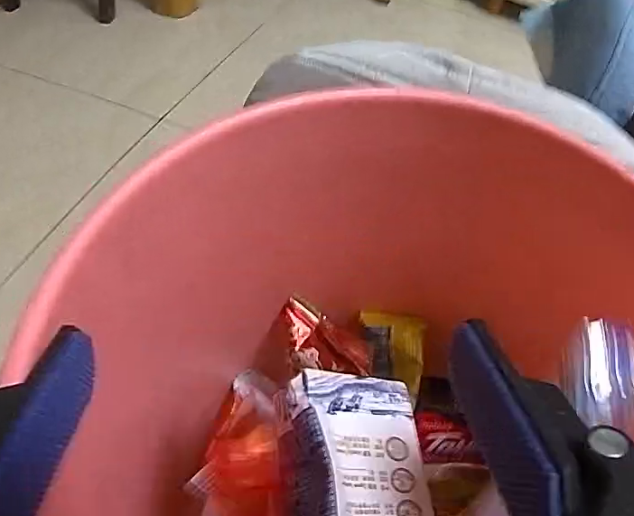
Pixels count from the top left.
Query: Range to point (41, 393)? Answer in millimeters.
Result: That's 91 mm.
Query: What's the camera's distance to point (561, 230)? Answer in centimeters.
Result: 19.4 cm or so.
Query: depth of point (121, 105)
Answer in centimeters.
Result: 97.2 cm, roughly.
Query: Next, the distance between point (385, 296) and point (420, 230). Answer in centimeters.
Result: Looks like 4.5 cm.
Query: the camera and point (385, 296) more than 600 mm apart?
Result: no
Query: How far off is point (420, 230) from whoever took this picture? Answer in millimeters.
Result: 221 mm or so.
